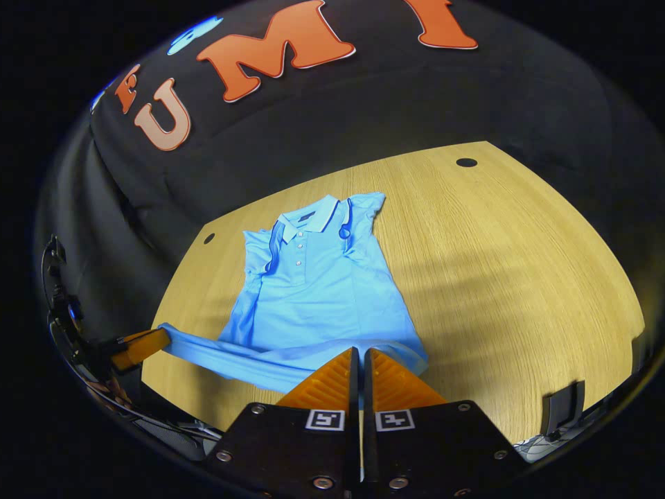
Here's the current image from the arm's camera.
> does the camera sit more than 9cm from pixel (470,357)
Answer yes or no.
yes
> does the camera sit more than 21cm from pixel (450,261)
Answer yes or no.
yes
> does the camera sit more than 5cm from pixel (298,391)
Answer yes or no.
yes
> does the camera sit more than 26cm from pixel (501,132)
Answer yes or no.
yes
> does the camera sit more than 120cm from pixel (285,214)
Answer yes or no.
no
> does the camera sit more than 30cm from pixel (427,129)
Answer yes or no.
yes
